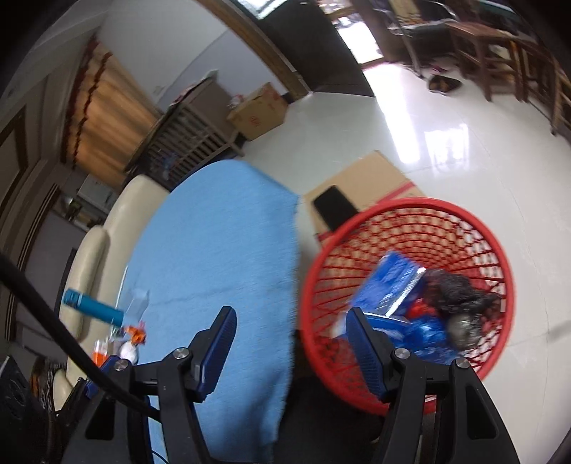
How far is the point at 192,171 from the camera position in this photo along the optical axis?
221.6cm

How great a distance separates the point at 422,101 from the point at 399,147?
513mm

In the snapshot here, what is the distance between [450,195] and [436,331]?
77.3 centimetres

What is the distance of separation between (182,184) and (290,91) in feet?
6.335

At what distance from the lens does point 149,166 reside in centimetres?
210.2

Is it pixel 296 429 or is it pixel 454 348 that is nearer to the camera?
pixel 454 348

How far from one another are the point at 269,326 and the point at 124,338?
1.788 feet

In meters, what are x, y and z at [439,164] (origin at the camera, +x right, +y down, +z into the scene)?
(0.691, -0.404, 0.777)

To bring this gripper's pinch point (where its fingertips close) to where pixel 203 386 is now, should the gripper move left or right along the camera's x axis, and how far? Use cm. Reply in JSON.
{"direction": "left", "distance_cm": 3.2}

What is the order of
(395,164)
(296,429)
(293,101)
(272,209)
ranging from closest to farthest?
1. (296,429)
2. (272,209)
3. (395,164)
4. (293,101)

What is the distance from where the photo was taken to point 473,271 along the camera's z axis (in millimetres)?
194

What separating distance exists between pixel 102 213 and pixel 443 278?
16.272ft

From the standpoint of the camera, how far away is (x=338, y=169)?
3.774ft

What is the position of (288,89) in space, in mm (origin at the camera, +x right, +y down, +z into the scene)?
(-1, -1712, 1847)

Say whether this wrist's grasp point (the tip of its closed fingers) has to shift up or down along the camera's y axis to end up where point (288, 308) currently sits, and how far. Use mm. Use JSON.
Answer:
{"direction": "down", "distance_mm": 25}

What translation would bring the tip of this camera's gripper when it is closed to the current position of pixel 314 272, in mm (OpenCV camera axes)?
(31, -11, 137)

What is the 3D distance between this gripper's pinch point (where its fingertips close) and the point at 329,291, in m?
0.155

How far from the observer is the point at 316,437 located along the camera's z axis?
194mm

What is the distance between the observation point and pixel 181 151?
1.944m

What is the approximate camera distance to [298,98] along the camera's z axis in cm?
194.9

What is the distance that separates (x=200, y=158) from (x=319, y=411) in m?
2.377

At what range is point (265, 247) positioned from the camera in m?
0.278

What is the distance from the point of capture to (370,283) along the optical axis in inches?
10.24

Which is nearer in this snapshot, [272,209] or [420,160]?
[272,209]

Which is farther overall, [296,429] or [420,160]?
[420,160]

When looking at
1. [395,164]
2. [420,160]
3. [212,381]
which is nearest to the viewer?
[212,381]

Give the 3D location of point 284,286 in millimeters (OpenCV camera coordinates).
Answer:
(-5, 39, 246)
